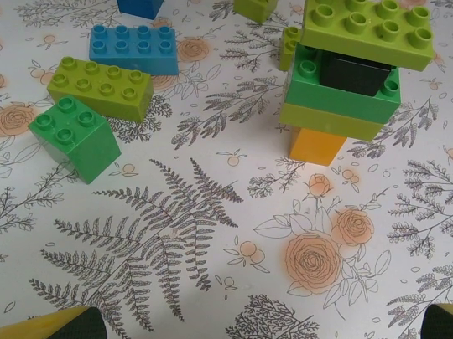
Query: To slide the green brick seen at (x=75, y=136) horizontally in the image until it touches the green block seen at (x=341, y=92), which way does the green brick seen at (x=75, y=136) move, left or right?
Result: right
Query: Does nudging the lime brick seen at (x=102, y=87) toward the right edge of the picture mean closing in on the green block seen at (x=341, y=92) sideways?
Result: yes
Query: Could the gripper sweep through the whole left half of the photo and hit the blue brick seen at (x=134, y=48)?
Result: yes
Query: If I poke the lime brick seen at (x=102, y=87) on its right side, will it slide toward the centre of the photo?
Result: no
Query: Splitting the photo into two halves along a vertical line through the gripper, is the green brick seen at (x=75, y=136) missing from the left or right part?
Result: right
